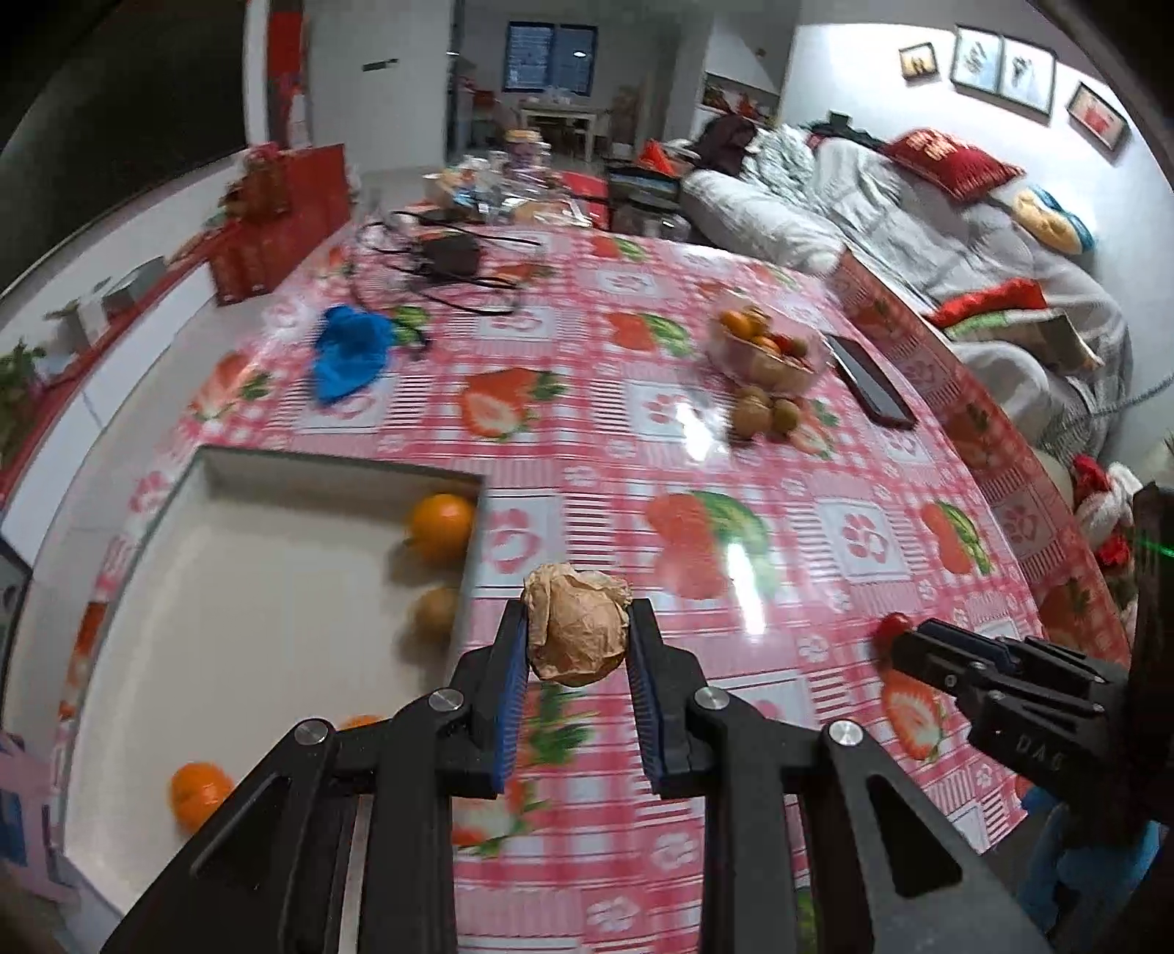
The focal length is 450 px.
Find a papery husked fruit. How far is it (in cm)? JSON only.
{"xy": [577, 635], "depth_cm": 10.8}
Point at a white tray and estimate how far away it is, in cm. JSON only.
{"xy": [243, 469], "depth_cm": 22.8}
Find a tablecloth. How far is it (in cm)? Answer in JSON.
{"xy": [661, 439], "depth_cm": 31.3}
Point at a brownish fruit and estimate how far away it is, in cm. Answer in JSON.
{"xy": [435, 610], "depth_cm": 18.9}
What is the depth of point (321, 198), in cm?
180.6
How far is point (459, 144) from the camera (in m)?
3.712
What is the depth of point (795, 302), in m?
0.539
